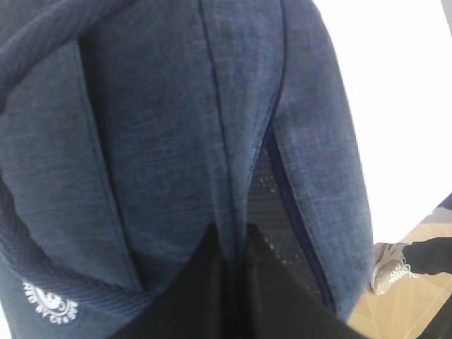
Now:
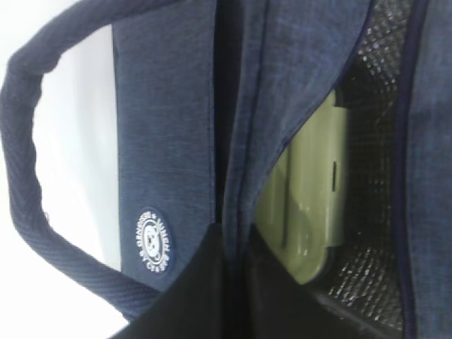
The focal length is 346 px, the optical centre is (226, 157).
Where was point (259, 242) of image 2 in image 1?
on the gripper
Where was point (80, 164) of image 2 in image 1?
out of view
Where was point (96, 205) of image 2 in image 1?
out of view
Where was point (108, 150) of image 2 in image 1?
out of view
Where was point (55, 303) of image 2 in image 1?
out of view
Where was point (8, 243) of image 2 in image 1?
out of view
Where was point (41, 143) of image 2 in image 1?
out of view
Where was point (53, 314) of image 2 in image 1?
out of view
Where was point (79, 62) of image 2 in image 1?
out of view
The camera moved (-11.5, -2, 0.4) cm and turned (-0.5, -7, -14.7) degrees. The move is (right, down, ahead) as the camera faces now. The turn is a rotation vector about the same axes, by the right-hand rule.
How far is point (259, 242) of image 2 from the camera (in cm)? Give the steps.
In image 1: it moves with the camera, so can't triangulate
Depth by eye ~ 10.2 cm
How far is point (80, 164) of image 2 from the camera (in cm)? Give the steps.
In image 1: out of view, so can't triangulate
Depth by eye ~ 26.0 cm
